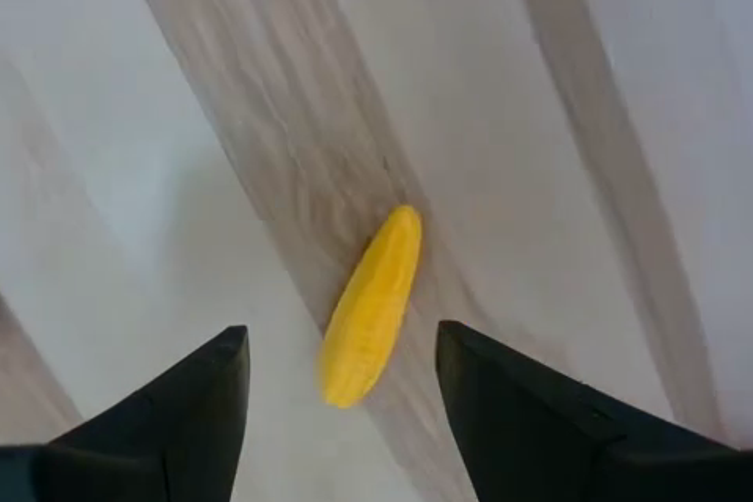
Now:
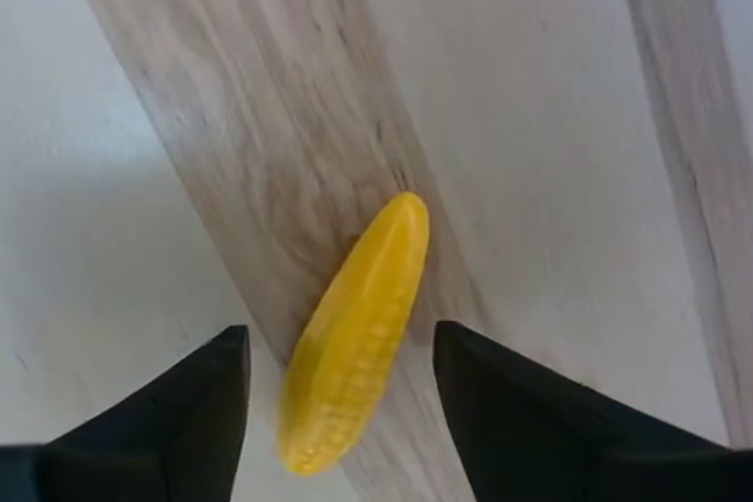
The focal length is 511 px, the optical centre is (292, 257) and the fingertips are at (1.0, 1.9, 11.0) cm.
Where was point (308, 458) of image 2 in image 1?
[341, 393]
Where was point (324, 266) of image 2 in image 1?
[349, 258]
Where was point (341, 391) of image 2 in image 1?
[363, 345]
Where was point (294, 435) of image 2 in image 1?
[330, 376]
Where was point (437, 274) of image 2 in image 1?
[431, 261]
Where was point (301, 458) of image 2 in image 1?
[335, 393]
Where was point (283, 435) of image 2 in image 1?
[323, 376]
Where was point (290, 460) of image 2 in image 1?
[327, 394]
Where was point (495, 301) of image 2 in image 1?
[477, 283]
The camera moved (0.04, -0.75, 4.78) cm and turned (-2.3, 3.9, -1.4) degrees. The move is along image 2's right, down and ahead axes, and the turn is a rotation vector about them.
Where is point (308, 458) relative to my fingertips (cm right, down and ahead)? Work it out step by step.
Same point in image 1: (341, 393)
Lens distortion: small
Without the rotation = (341, 393) rotated by (2.3, -3.9, 1.4) degrees = (303, 371)
Disparity in y = 371 - 458 = -87 px
Pixels from centre = 371 - 257 = 114 px
Depth = (focal length × move down - pixels from centre × move ahead) / disparity = (511 × (-0.75) - 114 × 4.78) / (-87) = (-383.25 - 544.92) / (-87) = -928.17 / (-87) = 10.7 cm
Right of the camera = (x - centre x) × depth / focal length = (308 - 292) × 10.7 / 511 = 0.3 cm
Down from the camera = (y - centre y) × depth / focal length = (458 - 257) × 10.7 / 511 = 4.2 cm
Offset = (right, down, depth) - fingertips = (0.3, 4.2, 10.7) - (1.0, 1.9, 11.0) = (-0.7, 2.3, -0.3) cm
If I closed now, would that point be between the fingertips? no
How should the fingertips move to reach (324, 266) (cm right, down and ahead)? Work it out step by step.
Same point in image 1: (349, 258)
Lens distortion: small
Without the rotation = (349, 258) rotated by (2.3, -3.9, 1.4) degrees = (314, 238)
Disparity in y = 238 - 266 = -28 px
Pixels from centre = 238 - 257 = -19 px
Depth = (focal length × move down - pixels from centre × move ahead) / disparity = (511 × (-0.75) - (-19) × 4.78) / (-28) = (-383.25 - (-90.82)) / (-28) = -292.43 / (-28) = 10.4 cm
Right of the camera = (x - centre x) × depth / focal length = (324 - 292) × 10.4 / 511 = 0.7 cm
Down from the camera = (y - centre y) × depth / focal length = (266 - 257) × 10.4 / 511 = 0.2 cm
Offset = (right, down, depth) - fingertips = (0.7, 0.2, 10.4) - (1.0, 1.9, 11.0) = (-0.3, -1.7, -0.6) cm
If I closed now, would that point be between the fingertips? maybe
